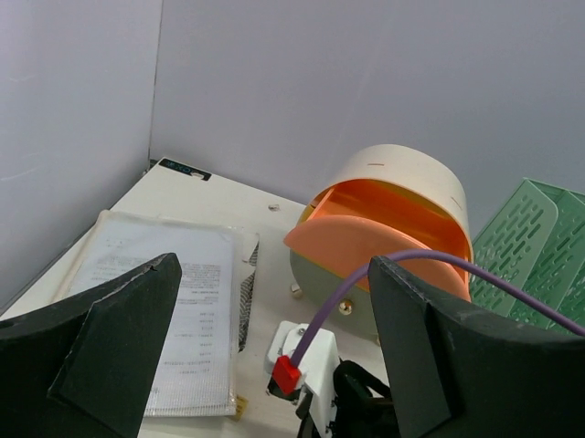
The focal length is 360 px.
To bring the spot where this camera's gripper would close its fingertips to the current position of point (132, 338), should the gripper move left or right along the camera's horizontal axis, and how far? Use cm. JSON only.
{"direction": "left", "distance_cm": 4.0}

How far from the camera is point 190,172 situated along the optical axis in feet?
2.548

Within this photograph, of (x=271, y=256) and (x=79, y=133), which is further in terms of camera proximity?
(x=271, y=256)

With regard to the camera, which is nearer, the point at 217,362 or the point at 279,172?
the point at 217,362

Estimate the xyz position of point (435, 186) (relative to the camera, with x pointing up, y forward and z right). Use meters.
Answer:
(0.046, 0.456, 0.191)

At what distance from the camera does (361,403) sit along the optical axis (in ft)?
0.904

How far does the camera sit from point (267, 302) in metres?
0.555

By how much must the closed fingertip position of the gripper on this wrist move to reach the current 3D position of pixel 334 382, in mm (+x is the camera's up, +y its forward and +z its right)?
(-112, 138, 44)

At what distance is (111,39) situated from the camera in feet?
1.653

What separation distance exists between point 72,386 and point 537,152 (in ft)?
2.680

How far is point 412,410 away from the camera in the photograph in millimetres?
98

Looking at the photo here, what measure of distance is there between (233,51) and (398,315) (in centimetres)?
64.7

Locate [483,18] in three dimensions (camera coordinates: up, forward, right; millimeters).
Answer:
(327, 568, 316)

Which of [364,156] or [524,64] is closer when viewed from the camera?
[364,156]

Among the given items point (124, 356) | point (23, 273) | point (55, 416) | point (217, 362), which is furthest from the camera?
point (23, 273)

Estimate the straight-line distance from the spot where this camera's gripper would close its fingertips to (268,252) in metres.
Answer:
0.500

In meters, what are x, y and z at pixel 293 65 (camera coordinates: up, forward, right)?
(0.285, 0.647, 0.015)

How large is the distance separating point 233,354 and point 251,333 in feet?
0.226

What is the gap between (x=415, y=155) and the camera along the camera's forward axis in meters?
0.528

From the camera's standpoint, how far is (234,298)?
1.683 feet

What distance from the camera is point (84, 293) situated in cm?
9.9

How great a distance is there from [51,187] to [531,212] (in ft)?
2.196

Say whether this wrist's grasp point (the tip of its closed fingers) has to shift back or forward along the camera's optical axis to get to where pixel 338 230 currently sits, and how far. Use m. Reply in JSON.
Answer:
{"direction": "forward", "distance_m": 0.219}

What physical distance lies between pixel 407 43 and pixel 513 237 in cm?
36.0

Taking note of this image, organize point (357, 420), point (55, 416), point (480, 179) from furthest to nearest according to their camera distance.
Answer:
1. point (480, 179)
2. point (357, 420)
3. point (55, 416)

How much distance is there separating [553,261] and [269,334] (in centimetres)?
44.4

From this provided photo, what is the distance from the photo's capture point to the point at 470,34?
0.582 meters
